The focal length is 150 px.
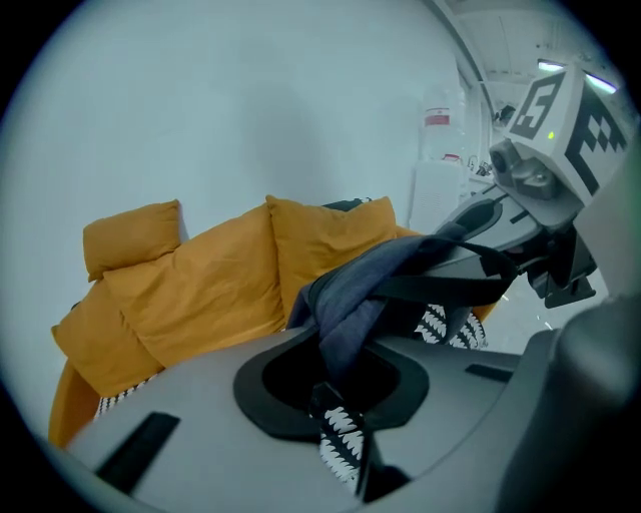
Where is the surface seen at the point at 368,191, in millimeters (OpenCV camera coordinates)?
(225, -309, 691)

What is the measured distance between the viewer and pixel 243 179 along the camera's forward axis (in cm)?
41.6

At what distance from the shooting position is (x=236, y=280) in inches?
12.92

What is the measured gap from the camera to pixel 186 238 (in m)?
0.377

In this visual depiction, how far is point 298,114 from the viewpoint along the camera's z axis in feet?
1.326

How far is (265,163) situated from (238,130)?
134mm

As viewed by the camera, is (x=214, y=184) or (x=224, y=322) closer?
(x=224, y=322)

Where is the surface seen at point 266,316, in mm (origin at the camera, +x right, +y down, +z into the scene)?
(-148, 165, 377)

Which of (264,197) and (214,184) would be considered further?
(264,197)

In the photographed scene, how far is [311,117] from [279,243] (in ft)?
1.550

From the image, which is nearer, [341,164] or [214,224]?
[214,224]

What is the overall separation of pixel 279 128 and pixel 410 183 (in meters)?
0.830

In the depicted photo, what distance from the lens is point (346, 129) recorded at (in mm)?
508

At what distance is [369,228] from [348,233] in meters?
0.085

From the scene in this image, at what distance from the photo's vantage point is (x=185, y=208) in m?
0.351

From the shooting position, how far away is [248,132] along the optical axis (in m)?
0.360

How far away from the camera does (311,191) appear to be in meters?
0.553

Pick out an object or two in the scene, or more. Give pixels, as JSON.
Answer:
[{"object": "black strap", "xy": [441, 285]}]
